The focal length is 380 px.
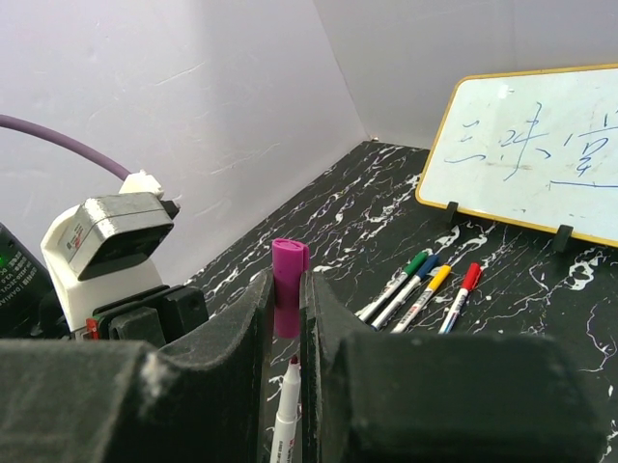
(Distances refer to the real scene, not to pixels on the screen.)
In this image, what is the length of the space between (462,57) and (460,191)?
23.0cm

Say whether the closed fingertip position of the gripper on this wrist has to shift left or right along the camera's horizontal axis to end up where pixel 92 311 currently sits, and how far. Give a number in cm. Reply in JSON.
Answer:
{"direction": "left", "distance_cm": 10.4}

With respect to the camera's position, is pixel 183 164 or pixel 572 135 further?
pixel 183 164

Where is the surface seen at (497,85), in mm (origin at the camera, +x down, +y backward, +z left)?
(-217, -545, -272)

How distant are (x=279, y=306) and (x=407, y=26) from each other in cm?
65.1

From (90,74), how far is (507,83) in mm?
649

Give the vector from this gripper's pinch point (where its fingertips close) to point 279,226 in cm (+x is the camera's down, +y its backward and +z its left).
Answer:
(-3.5, -62.5, 5.3)

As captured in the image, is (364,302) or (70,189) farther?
(70,189)

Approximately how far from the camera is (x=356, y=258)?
0.595m

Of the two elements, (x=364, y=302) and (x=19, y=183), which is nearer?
(x=364, y=302)

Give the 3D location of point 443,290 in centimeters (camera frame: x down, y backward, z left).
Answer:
(7.0, -47.7, -16.9)

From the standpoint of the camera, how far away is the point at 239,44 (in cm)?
72.6

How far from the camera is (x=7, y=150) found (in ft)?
1.932

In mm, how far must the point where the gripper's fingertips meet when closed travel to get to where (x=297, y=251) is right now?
16

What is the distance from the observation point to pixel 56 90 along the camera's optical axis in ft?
1.970

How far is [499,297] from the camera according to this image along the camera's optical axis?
0.436 metres

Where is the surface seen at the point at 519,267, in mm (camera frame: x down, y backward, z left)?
(39, -456, -253)

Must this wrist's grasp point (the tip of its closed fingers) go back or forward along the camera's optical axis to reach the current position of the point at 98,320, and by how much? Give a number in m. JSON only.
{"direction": "forward", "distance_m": 0.034}

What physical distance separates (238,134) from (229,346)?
74.9 centimetres

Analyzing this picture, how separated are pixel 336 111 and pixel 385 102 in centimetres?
12.4

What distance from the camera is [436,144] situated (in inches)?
23.42

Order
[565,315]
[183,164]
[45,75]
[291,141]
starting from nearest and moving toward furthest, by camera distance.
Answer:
[565,315] < [45,75] < [183,164] < [291,141]

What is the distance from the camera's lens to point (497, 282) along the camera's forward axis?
17.83 inches

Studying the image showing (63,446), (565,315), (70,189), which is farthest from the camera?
(70,189)

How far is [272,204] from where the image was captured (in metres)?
0.845

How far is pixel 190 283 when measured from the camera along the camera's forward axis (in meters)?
0.760

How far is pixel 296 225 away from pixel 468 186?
13.10 inches
